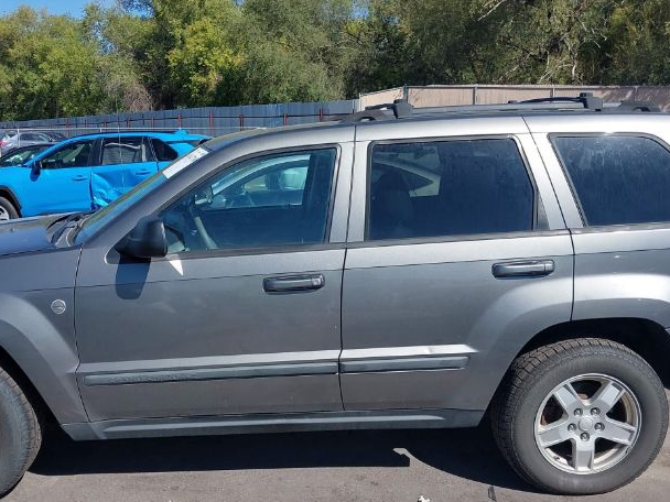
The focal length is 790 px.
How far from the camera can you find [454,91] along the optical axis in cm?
2311

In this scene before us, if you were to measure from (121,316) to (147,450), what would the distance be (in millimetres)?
1225

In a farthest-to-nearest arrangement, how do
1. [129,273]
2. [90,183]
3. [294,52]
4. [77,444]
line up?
[294,52]
[90,183]
[77,444]
[129,273]

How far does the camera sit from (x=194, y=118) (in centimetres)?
3692

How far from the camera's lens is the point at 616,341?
13.6ft

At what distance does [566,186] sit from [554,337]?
75 centimetres

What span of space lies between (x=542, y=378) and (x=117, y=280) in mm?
2081

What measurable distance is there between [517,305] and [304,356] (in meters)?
1.03

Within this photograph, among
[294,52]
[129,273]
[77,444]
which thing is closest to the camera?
[129,273]

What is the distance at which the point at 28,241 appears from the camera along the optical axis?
13.3 feet

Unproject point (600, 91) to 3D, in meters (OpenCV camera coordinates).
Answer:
(7.48, -4.50, 23.12)

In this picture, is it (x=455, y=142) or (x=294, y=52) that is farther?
(x=294, y=52)

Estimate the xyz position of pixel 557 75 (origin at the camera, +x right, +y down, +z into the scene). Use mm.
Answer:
(7923, -6287, 29139)

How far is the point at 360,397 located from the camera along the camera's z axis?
3.84 m

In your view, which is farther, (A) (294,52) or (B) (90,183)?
(A) (294,52)

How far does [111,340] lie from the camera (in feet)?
12.1

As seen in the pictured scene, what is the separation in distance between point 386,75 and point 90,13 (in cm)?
3035

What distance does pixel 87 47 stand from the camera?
6025 centimetres

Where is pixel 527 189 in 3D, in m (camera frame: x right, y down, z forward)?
(0.93, -0.30, 3.95)

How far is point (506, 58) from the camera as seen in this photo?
30774mm

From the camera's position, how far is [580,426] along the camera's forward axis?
3.97 m

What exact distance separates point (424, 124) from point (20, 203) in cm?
1004
